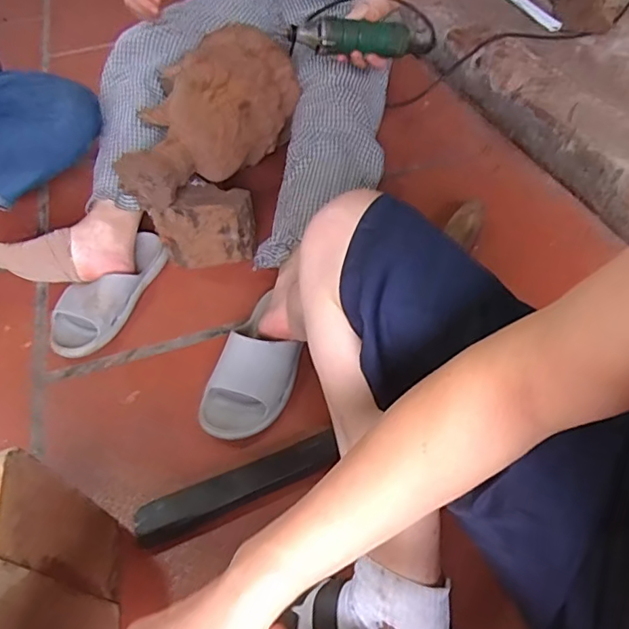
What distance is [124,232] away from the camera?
83.7cm

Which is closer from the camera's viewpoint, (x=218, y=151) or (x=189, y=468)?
(x=189, y=468)

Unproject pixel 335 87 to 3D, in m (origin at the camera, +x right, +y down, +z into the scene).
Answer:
(0.035, -0.384, 0.899)

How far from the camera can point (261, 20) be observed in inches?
41.84

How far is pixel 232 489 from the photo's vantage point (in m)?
0.630

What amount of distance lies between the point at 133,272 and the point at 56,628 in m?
0.493

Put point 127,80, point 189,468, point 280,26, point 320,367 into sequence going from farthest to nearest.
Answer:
1. point 280,26
2. point 127,80
3. point 189,468
4. point 320,367

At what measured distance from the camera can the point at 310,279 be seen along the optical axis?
1.495 ft

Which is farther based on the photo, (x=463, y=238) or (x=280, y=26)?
(x=280, y=26)

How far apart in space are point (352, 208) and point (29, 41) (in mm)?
1885

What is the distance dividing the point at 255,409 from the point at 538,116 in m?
0.750

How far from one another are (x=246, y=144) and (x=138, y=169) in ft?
0.733

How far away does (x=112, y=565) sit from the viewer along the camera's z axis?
58.1 centimetres

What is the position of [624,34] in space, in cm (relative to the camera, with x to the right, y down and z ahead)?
(69.3, -62.7, 118.8)

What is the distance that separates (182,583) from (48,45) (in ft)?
4.530

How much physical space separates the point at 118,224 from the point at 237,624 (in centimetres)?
68.0

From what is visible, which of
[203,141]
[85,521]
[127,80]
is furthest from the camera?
[127,80]

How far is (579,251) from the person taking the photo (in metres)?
0.867

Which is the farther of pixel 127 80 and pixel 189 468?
pixel 127 80

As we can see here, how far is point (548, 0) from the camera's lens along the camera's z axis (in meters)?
1.298

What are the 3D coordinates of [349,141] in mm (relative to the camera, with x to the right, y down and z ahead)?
(57, -285, 874)

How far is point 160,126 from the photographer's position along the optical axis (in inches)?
32.88

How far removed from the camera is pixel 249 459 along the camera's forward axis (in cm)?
67.0
